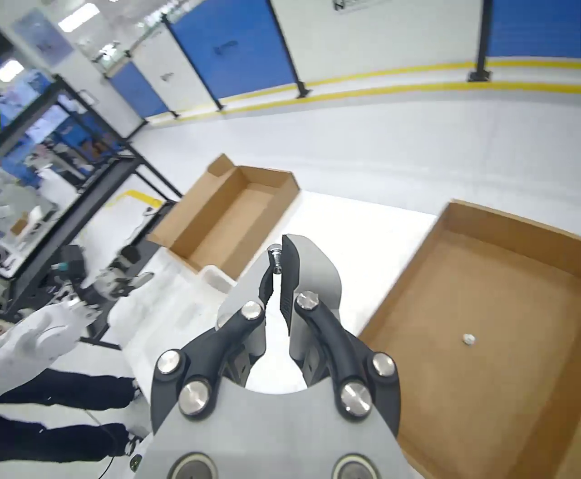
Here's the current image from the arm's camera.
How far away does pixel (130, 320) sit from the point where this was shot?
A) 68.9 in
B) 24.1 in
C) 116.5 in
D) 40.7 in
B
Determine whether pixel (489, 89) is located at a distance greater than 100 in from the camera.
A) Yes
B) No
B
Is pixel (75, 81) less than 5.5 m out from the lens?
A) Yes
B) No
A
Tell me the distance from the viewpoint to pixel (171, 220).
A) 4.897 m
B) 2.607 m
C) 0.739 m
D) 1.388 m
C
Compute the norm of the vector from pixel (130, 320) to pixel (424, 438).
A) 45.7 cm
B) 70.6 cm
B
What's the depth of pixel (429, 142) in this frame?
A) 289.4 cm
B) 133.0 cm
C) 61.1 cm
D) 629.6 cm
B
